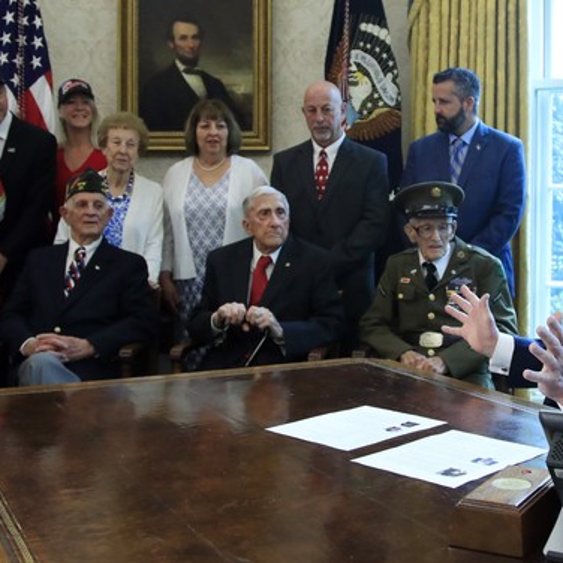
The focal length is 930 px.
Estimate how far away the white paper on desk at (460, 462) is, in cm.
172.9
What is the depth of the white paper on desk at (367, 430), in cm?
200.4
